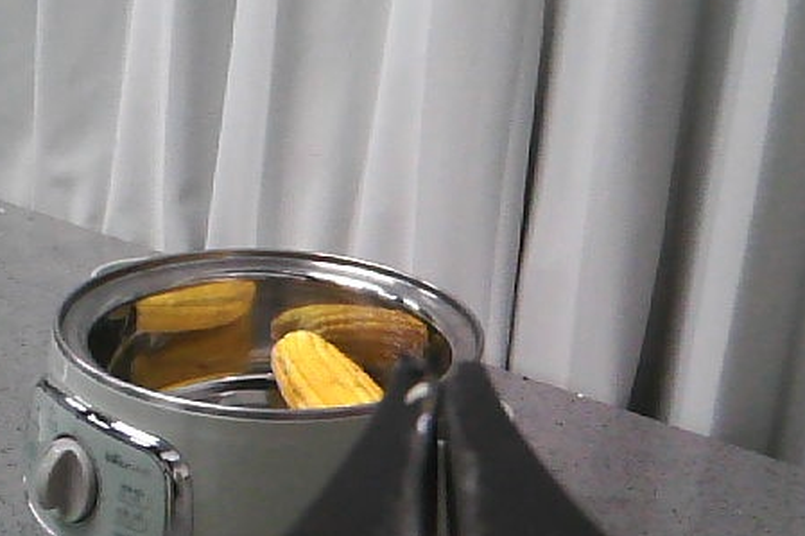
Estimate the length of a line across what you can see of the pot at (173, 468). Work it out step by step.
Physical size ≈ 25.3 cm
Edge pixels: (48, 535), (346, 258)
Apparent size = sqrt((346 - 48)^2 + (535 - 258)^2) = 407 px
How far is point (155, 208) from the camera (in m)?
1.016
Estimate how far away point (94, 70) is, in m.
1.047
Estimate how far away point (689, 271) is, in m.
0.737
